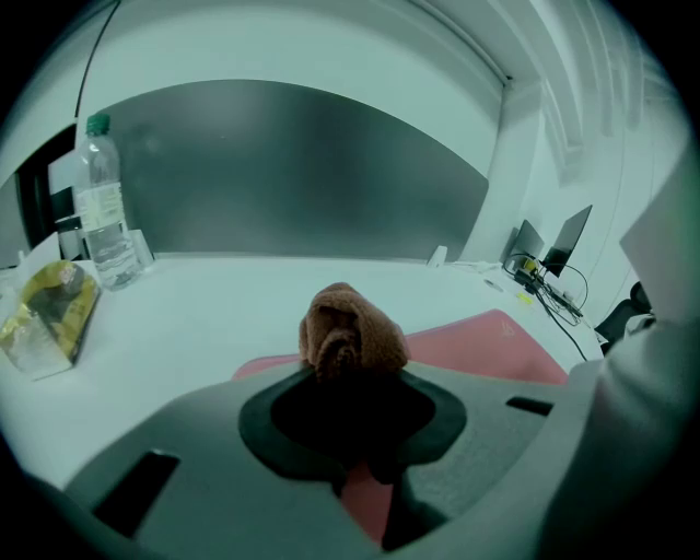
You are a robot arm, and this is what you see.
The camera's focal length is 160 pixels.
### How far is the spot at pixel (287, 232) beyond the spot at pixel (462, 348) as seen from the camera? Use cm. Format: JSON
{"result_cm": 6.4}

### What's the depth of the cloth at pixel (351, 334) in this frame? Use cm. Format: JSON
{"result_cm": 8.3}

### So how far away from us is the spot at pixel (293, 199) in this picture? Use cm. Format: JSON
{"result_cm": 20.9}

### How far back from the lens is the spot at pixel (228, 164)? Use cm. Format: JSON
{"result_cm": 15.2}

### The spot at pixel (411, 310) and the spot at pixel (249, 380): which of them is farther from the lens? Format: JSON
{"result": "spot at pixel (411, 310)"}

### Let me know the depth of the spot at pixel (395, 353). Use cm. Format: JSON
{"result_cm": 8.0}

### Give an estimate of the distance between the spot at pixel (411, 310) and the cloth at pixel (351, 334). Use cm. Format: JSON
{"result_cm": 15.8}

